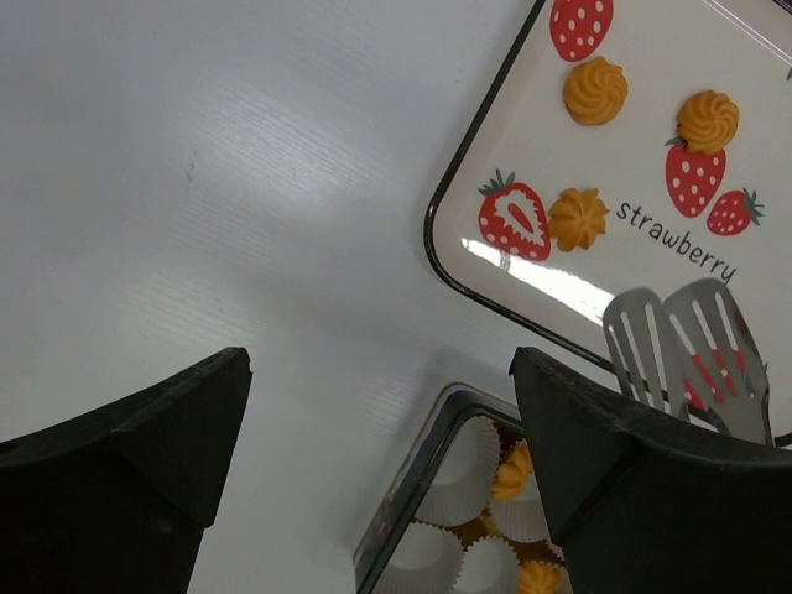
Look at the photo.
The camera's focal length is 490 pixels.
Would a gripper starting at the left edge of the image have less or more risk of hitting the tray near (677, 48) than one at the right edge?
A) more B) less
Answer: B
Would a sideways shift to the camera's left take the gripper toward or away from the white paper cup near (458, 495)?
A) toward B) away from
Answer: B
